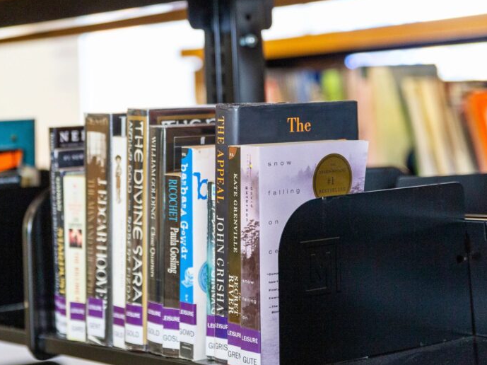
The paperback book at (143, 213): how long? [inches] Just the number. 9.1
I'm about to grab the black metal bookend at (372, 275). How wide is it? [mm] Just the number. 186
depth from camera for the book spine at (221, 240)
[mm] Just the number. 1131
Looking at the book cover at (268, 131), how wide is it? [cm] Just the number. 12.7
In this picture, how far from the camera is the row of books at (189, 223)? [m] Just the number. 1.161
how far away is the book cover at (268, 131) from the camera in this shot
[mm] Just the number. 1121
